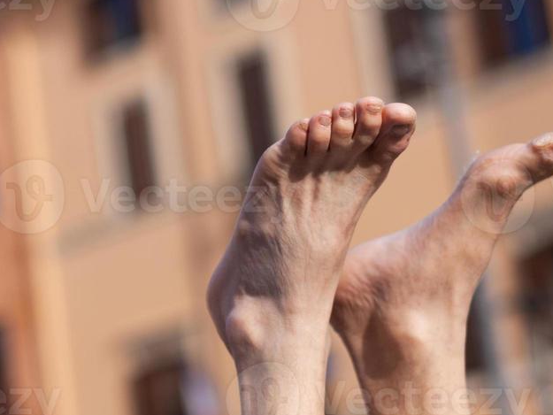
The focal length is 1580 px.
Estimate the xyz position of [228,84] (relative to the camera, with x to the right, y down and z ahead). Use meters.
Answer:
(-0.63, -1.62, 20.94)

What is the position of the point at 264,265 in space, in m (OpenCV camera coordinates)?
(-0.02, 0.09, 2.58)

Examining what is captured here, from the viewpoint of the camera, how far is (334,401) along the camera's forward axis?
18.8 metres

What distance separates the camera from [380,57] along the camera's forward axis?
1934cm

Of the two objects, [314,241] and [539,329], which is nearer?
[314,241]

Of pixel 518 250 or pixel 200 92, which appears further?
pixel 200 92

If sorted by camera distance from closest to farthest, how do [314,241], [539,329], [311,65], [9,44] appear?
[314,241], [539,329], [311,65], [9,44]

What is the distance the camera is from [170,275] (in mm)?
21106

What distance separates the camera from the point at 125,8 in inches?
876

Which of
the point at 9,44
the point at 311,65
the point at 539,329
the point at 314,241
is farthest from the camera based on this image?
the point at 9,44

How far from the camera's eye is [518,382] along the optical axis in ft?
56.4

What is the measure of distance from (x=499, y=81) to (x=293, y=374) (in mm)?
15885

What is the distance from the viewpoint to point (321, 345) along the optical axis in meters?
2.51

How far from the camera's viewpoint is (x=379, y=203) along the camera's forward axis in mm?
18771

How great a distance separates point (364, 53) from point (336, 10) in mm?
714

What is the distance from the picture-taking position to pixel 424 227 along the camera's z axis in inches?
111

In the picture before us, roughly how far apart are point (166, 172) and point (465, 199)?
61.4ft

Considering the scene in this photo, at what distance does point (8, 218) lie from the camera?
23551mm

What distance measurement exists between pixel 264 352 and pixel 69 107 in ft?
67.5

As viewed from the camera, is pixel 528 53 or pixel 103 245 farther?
pixel 103 245

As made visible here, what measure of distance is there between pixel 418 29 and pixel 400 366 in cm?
1633

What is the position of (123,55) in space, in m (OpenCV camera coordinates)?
(-2.13, -2.11, 22.11)

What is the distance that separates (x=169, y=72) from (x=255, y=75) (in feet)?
4.76
